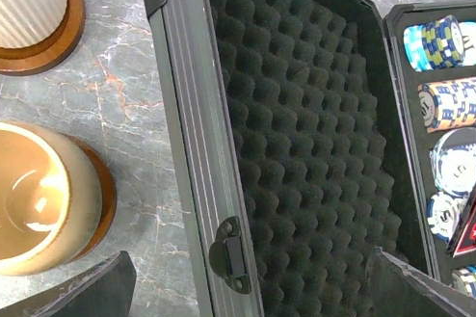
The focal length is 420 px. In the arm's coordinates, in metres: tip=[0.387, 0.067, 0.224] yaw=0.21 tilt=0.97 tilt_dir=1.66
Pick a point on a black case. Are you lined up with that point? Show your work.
Black case: pixel (218, 231)
Where the gripper would land if lowered vertically: (238, 258)
Error right in the image ≈ -0.008 m
Error up in the image ≈ 0.012 m
Image right, in the arm's axes = (cos(yaw), sin(yaw)) = (cos(0.21), sin(0.21)) = (0.978, 0.208)
Image up, in the arm's axes = (-sin(yaw), cos(yaw)) = (-0.208, 0.978)
Move = error right × image right + error up × image up = -0.008 × (0.978, 0.208) + 0.012 × (-0.208, 0.978) = (-0.010, 0.010) m
Goal = tip + move = (0.387, 0.067) + (-0.010, 0.010) = (0.377, 0.077) m
Distance to move = √((-0.010)² + 0.010²) = 0.014 m
Lined up (within 0.02 m)? 0.014 < 0.02, so yes
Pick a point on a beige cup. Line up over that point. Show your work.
Beige cup: pixel (5, 202)
Where the gripper would land if lowered vertically: (238, 258)
Error right in the image ≈ -0.152 m
Error up in the image ≈ 0.036 m
Image right, in the arm's axes = (cos(yaw), sin(yaw)) = (cos(0.21), sin(0.21)) = (0.978, 0.208)
Image up, in the arm's axes = (-sin(yaw), cos(yaw)) = (-0.208, 0.978)
Move = error right × image right + error up × image up = -0.152 × (0.978, 0.208) + 0.036 × (-0.208, 0.978) = (-0.156, 0.004) m
Goal = tip + move = (0.387, 0.067) + (-0.156, 0.004) = (0.231, 0.071) m
Distance to move = √((-0.156)² + 0.004²) = 0.156 m
Lined up before the move (within 0.02 m)? 0.156 ≥ 0.02, so no
